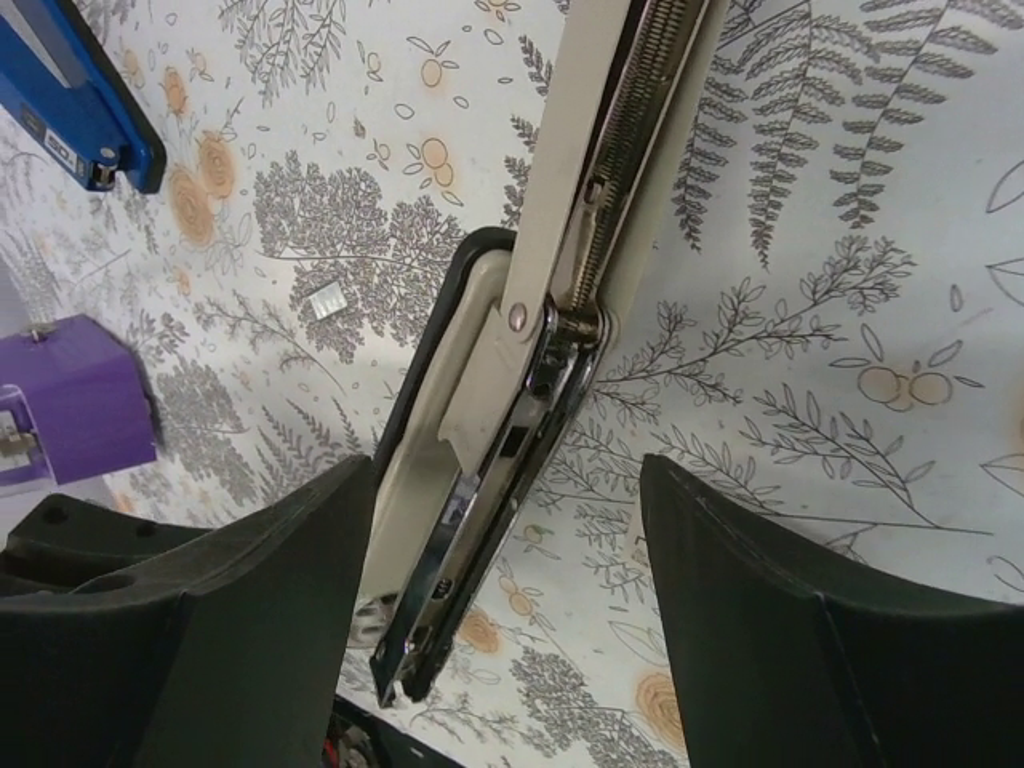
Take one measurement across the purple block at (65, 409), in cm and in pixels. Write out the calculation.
Physical size ≈ 10.9 cm
Endpoints: (46, 331), (82, 477)
Apparent size = √((82 − 46)² + (477 − 331)²) = 150 px
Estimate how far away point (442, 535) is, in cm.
15.9
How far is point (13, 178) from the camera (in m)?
0.46
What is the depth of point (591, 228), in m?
0.12
